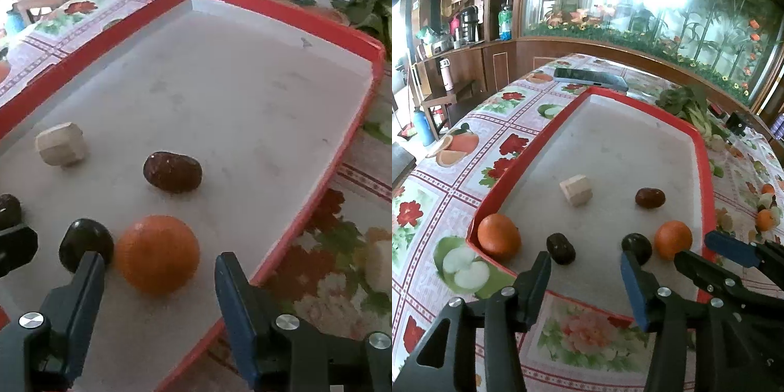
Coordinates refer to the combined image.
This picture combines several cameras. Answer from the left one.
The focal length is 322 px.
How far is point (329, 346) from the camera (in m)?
0.068
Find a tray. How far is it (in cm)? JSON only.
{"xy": [262, 116], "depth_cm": 19.9}
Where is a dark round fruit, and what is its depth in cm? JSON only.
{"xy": [84, 242], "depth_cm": 14.8}
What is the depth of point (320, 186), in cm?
13.4
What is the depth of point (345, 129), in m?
0.181
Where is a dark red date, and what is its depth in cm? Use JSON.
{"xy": [172, 172], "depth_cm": 16.8}
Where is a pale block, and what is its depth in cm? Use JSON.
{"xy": [60, 144], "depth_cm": 18.7}
